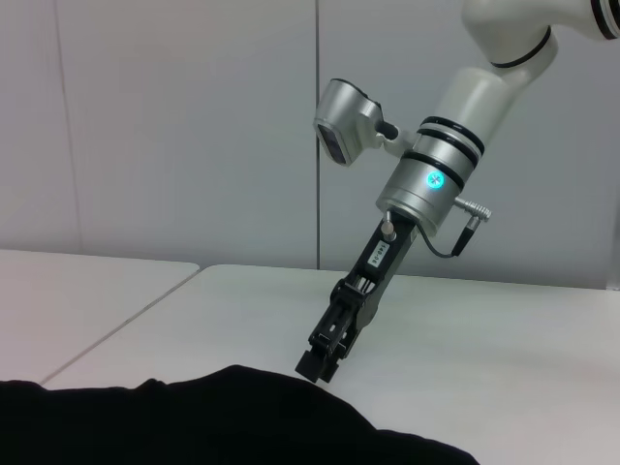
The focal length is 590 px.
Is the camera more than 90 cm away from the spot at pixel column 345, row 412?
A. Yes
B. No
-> B
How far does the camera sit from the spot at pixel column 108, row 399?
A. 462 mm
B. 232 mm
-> A
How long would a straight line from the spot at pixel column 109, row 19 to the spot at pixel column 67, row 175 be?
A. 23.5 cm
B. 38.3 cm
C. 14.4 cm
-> A
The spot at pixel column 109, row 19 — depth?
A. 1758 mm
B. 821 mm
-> B
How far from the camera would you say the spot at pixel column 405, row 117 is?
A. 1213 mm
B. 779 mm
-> B
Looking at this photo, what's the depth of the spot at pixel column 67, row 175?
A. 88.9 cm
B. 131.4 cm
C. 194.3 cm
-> A
